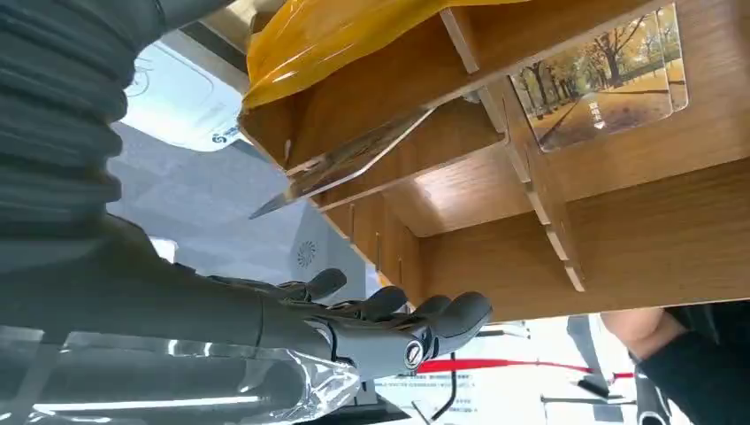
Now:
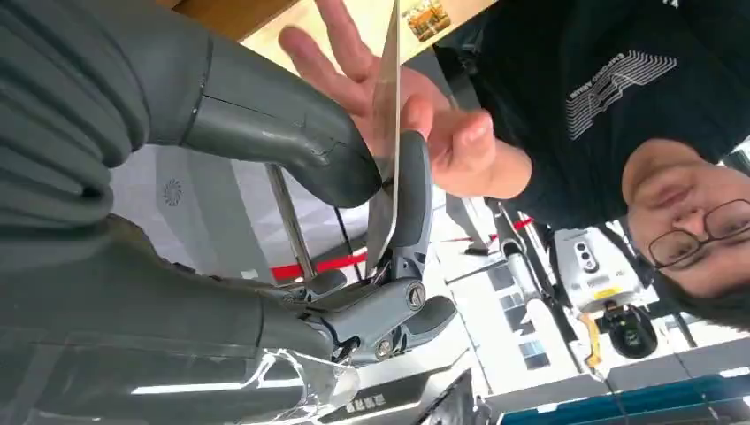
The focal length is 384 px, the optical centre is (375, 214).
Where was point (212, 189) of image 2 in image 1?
[341, 263]
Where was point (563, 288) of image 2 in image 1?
out of view
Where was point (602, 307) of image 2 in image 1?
out of view
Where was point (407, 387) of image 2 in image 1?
out of view
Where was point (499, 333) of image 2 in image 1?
out of view
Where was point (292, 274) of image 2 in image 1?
hidden
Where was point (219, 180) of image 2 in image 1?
[350, 255]
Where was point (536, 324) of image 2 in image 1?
out of view
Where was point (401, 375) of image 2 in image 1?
out of view
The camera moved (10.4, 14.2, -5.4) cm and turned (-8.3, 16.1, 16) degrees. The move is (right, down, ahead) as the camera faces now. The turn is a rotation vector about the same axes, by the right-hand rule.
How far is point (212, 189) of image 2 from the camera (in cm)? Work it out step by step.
In image 1: (341, 263)
Lens distortion: small
Without the rotation = (341, 263) rotated by (8.3, -16.1, -16) degrees = (237, 232)
Parallax in y = 232 - 189 = 43 px
Pixels from centre = 232 - 214 = 18 px
Depth = (focal length · move down - pixels from centre · move ahead) / parallax = (384 · 14.2 - 18 · (-5.4)) / 43 = (5452.8 - (-97.2)) / 43 = 5550 / 43 = 129.1 cm
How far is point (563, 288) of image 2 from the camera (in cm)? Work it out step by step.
In image 1: out of view, so can't triangulate
Depth by eye ≈ 165.8 cm
